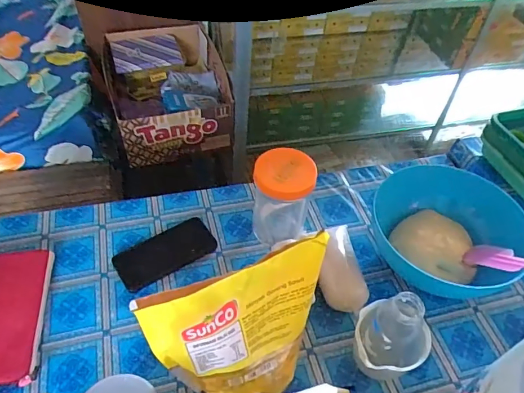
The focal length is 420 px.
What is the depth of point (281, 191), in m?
0.669
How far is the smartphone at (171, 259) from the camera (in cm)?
72.7
